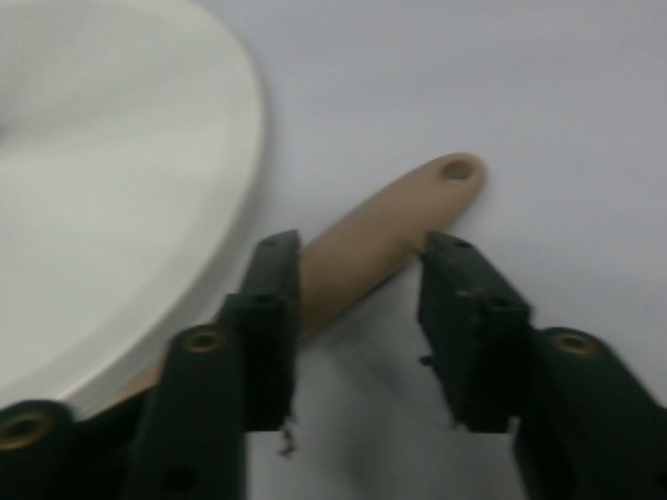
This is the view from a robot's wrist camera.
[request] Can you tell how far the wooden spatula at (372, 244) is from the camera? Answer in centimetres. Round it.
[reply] Around 12 centimetres
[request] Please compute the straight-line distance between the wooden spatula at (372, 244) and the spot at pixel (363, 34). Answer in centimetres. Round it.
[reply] Around 12 centimetres
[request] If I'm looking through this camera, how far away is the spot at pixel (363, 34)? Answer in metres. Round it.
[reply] Around 0.19 metres
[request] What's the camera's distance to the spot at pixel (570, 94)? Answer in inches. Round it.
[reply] Around 7 inches
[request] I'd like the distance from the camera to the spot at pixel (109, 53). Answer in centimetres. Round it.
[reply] Around 18 centimetres
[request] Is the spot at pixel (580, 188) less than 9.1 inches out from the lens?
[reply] Yes
